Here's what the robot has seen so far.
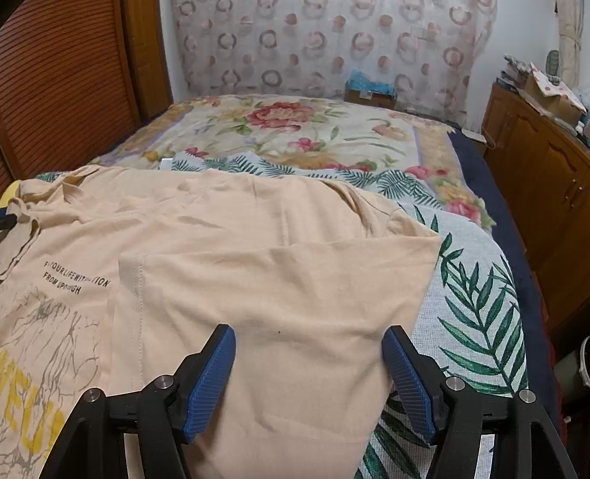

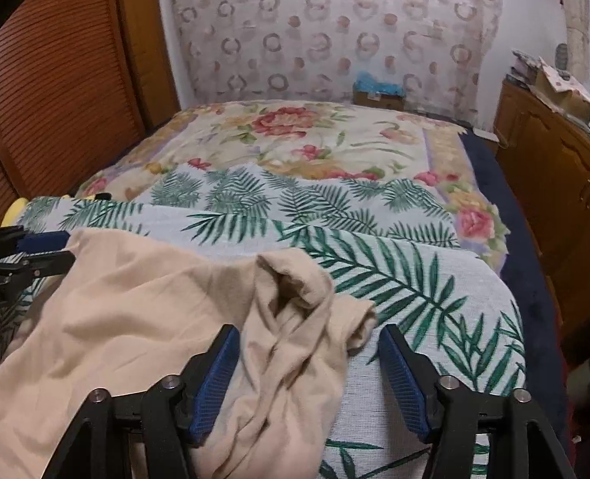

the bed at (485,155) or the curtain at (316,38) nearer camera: The bed
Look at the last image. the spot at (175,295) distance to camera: 0.13 m
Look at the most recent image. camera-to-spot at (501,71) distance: 1.10 m
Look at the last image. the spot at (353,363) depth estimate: 0.11 m
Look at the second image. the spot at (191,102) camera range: 1.91 m
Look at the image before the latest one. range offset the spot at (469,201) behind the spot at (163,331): 0.49 m
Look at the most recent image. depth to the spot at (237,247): 0.16 m
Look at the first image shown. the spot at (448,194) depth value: 0.63 m
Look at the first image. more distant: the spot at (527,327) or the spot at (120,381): The spot at (527,327)
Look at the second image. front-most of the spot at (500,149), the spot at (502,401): The spot at (502,401)
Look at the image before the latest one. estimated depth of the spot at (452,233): 0.16 m
